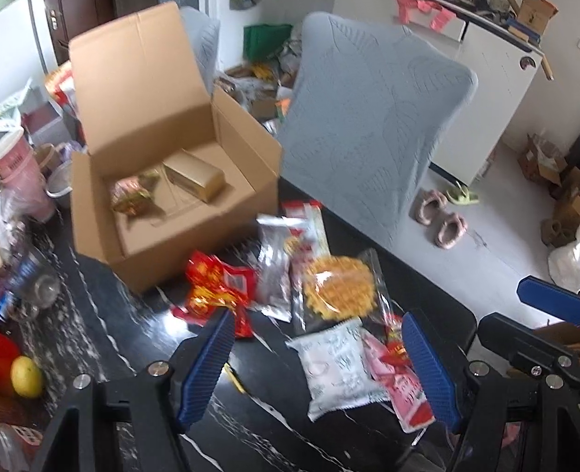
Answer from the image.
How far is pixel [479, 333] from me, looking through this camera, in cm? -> 10.6cm.
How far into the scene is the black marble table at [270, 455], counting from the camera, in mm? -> 243mm.
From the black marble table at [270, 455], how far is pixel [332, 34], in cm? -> 80.0cm.
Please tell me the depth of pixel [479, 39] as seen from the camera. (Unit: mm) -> 872mm.
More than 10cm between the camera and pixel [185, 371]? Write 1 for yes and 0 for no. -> 0
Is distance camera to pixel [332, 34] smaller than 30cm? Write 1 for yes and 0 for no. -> 0
